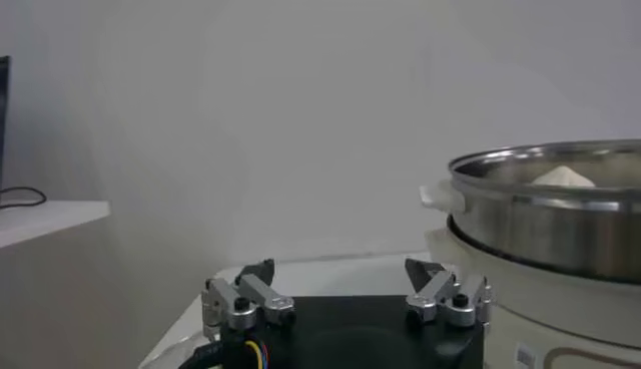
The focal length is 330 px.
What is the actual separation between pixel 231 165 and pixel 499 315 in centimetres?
53.9

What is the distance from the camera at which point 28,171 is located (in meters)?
0.700

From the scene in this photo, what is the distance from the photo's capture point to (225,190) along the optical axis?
689 mm

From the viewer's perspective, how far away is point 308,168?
67.0 cm

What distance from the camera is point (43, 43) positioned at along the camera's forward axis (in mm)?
642

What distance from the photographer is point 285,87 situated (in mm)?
637

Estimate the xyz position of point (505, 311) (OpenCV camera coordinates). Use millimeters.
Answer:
(166, 113, 298)

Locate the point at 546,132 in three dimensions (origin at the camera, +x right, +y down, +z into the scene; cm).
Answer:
(43.0, -10.5, 62.9)

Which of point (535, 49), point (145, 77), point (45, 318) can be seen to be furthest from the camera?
point (45, 318)

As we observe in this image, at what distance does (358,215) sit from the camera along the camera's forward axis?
0.686 meters

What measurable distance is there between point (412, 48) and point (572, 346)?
0.520 m

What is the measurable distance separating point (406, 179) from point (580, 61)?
0.380 meters

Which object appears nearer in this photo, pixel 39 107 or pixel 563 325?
pixel 563 325

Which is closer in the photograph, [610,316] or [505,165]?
[610,316]

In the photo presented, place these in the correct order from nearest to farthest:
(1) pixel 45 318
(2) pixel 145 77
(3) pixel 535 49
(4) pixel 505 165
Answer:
1. (4) pixel 505 165
2. (3) pixel 535 49
3. (2) pixel 145 77
4. (1) pixel 45 318

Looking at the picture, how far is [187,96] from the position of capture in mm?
651

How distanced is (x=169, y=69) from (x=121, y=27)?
0.385ft

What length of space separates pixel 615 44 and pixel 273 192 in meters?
0.691

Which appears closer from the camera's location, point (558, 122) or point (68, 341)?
point (558, 122)

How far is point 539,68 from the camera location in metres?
0.605

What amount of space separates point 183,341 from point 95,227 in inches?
16.34

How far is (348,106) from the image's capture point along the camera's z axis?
2.096ft

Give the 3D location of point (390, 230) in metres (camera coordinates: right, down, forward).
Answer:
(0.139, 0.089, 0.689)
